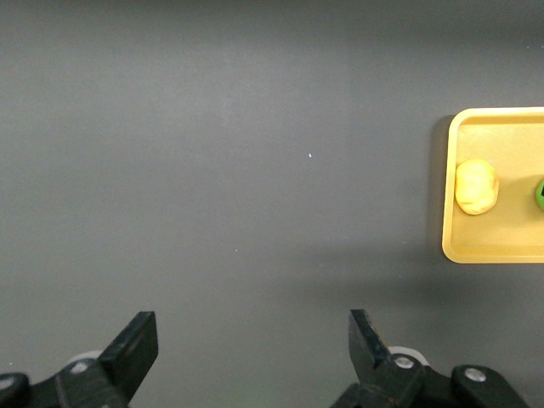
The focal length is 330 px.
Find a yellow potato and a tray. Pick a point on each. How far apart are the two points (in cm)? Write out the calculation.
Yellow potato: at (477, 180), depth: about 52.9 cm
Tray: at (505, 136), depth: about 56.3 cm
Offset in the image plane: about 10.6 cm
Depth offset = 56.3 - 52.9 = 3.4 cm
Straight-line distance = sqrt(offset in the image plane^2 + depth offset^2) = sqrt(10.6^2 + 3.4^2) = 11.1 cm
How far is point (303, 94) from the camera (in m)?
0.569
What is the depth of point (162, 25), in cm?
56.2
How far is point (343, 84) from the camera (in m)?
0.564
